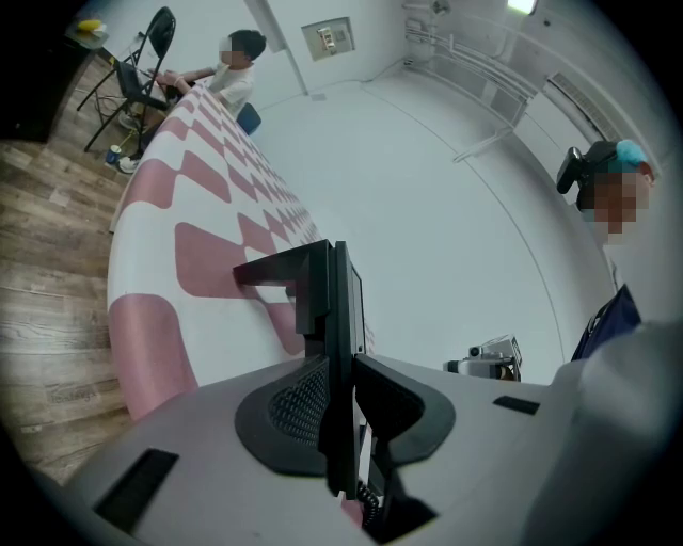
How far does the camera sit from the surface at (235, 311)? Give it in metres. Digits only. 0.117
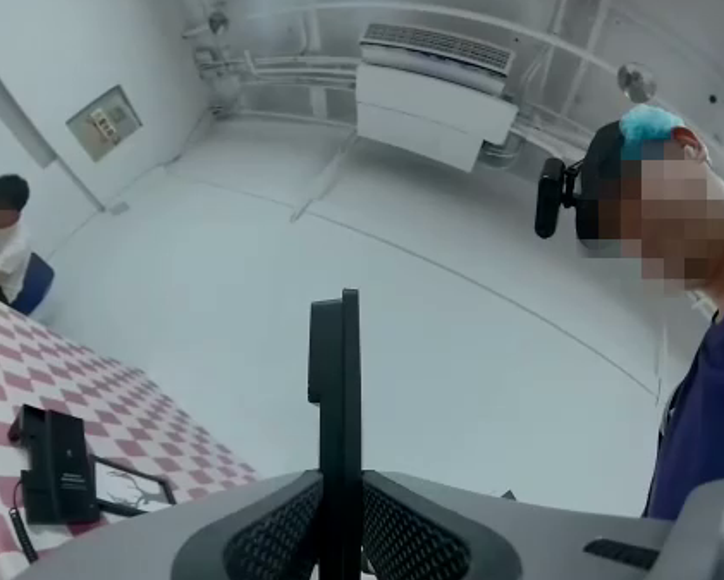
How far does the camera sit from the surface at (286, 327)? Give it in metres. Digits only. 1.233
